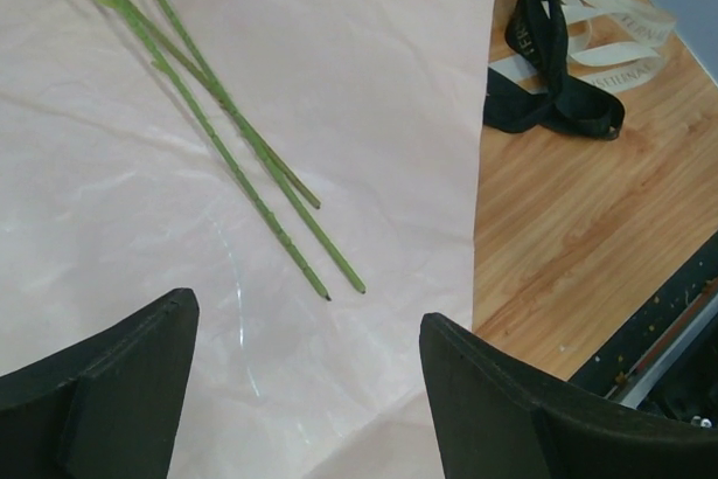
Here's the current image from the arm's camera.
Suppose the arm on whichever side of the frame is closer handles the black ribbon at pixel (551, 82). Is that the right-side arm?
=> yes
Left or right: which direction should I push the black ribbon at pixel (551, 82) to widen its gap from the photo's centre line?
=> right
